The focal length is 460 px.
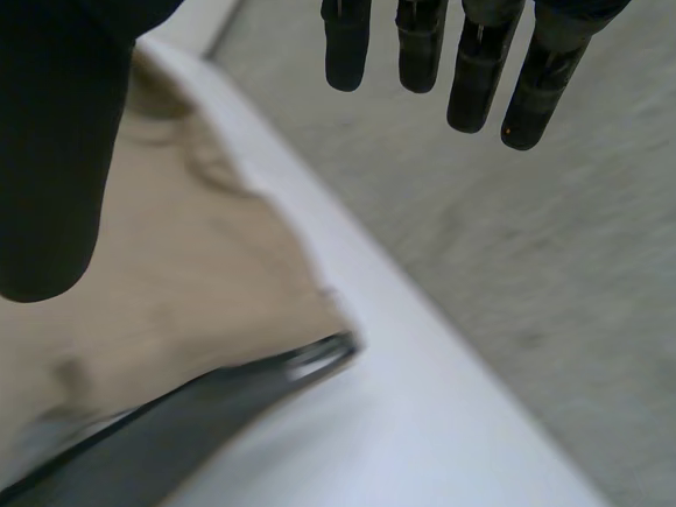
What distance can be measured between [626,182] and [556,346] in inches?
8.24

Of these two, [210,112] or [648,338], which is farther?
[210,112]

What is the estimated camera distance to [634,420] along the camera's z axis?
523mm

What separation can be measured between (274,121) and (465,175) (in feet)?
1.140

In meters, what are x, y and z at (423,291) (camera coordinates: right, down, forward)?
(0.120, 0.054, 0.651)

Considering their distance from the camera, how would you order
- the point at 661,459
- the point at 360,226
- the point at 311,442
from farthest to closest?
1. the point at 360,226
2. the point at 661,459
3. the point at 311,442

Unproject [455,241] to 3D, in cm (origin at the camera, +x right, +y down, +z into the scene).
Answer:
(15.9, -1.6, 63.0)

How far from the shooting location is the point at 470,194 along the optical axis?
62.0 centimetres

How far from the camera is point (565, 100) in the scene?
22.14 inches

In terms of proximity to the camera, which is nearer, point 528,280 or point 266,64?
point 528,280

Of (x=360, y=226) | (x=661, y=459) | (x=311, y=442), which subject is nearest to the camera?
(x=311, y=442)

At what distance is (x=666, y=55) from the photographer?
20.20 inches

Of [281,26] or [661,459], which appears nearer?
[661,459]

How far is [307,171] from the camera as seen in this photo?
0.754m

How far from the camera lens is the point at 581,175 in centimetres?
55.4

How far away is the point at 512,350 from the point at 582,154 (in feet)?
0.839

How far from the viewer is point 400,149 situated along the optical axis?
26.44 inches

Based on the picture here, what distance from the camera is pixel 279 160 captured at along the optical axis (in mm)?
776

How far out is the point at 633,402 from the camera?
524mm

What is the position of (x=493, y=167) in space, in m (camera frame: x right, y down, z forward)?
(0.204, -0.113, 0.605)

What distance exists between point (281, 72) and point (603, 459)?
72.8 centimetres

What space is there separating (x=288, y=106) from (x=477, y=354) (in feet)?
1.626

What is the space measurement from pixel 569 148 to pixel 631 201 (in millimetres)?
93
